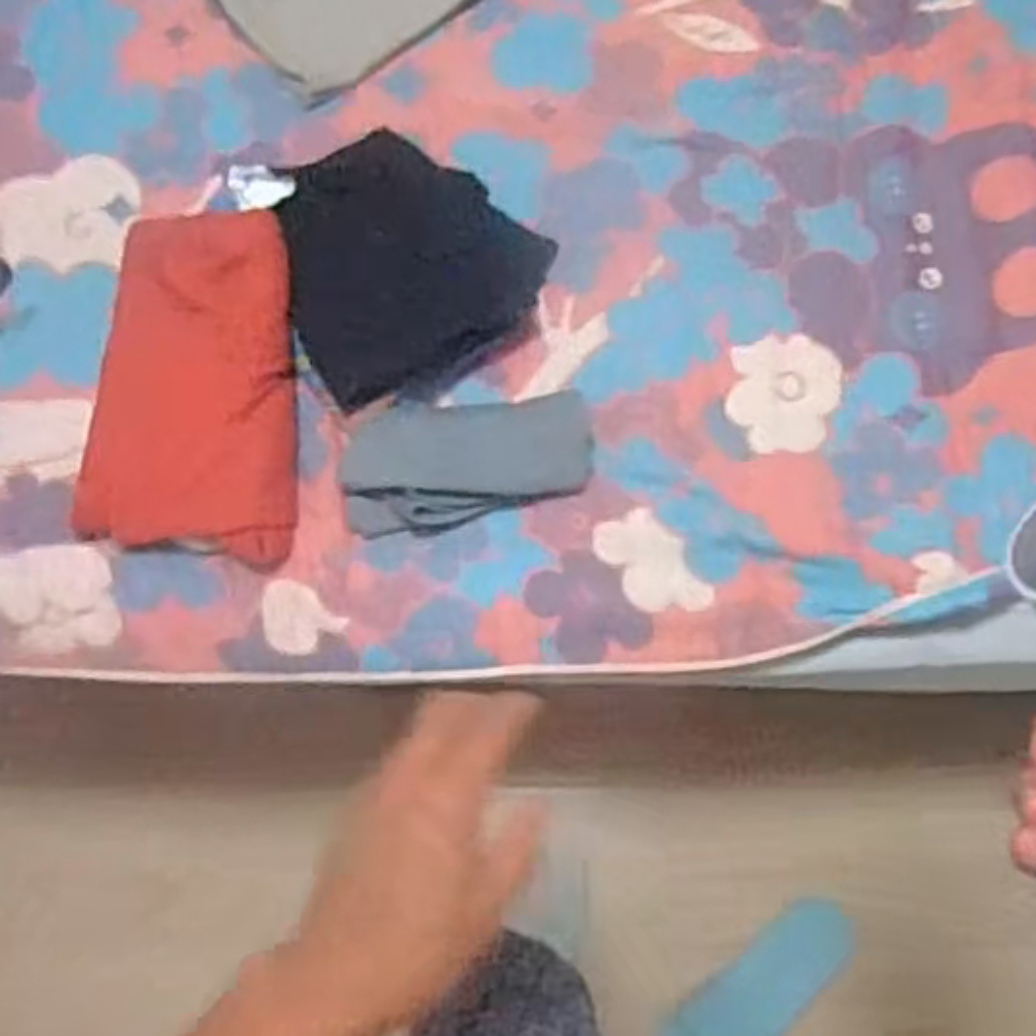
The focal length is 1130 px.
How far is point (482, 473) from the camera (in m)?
0.851
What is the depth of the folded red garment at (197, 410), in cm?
84.2
